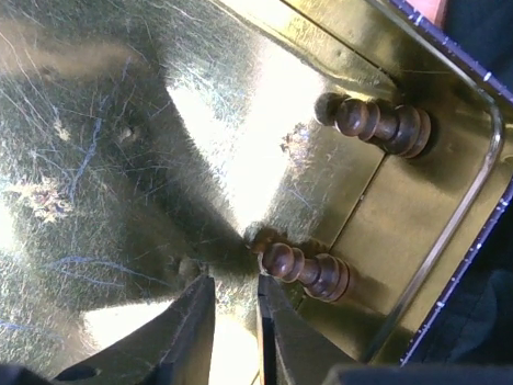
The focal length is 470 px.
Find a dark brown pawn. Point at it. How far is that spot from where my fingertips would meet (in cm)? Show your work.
Where the fingertips would meet: at (234, 287), depth ≈ 14.9 cm
Dark brown pawn: at (320, 272), depth ≈ 15.5 cm
Forward = object depth − fingertip depth = 15.5 − 14.9 = 0.6 cm
Right of the fingertips ≈ 2.8 cm
Down from the fingertips ≈ -0.4 cm
Total distance = √(forward² + right² + down²) = √(0.6² + 2.8² + (-0.4)²) = 2.9 cm
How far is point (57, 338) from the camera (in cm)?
14.3
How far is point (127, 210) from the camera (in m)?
0.136
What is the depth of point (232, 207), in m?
0.149
